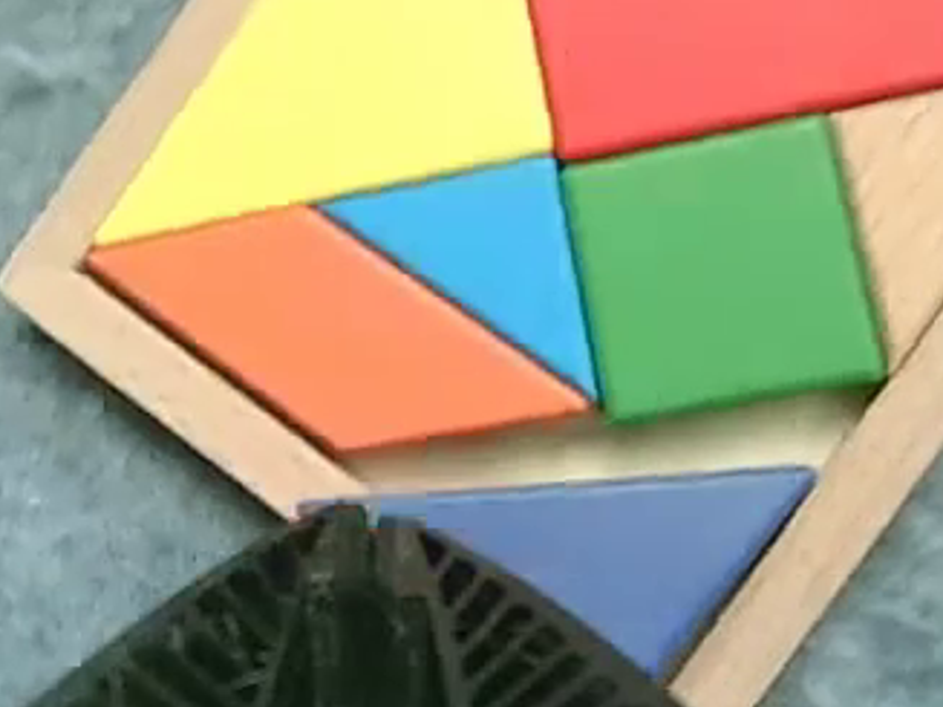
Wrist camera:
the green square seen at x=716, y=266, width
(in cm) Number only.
3.5
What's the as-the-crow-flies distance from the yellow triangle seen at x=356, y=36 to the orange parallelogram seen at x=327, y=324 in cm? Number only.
4.1
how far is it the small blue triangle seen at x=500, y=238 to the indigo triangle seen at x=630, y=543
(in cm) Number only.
4.3
